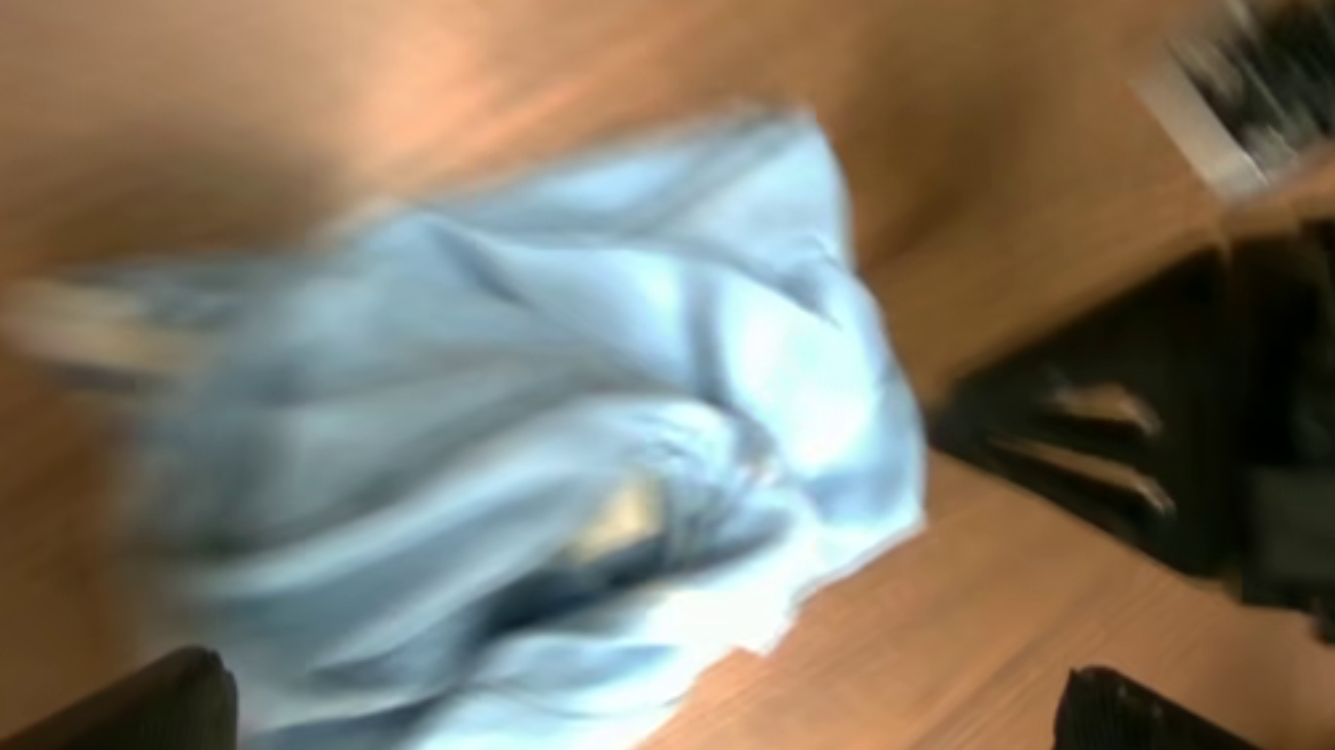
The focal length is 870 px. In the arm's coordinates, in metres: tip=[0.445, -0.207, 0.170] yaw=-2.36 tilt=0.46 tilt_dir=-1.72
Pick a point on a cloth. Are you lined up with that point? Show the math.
Cloth: pixel (525, 445)
Spot straight below the gripper: (437, 418)
Gap right in the image ≈ 0.023 m
Gap up in the image ≈ -0.008 m
Image right, in the arm's axes = (cos(yaw), sin(yaw)) = (cos(-2.36), sin(-2.36)) = (-0.710, -0.704)
Image up, in the arm's axes = (-sin(yaw), cos(yaw)) = (0.704, -0.710)
Move = gap right × image right + gap up × image up = 0.023 × (-0.710, -0.704) + (-0.008) × (0.704, -0.710) = (-0.022, -0.011) m
Target = tip + move = (0.445, -0.207) + (-0.022, -0.011) = (0.423, -0.218) m
Distance to move = √((-0.022)² + (-0.011)²) = 0.025 m
Lined up (within 0.02 m)? 0.025 ≥ 0.02, so no
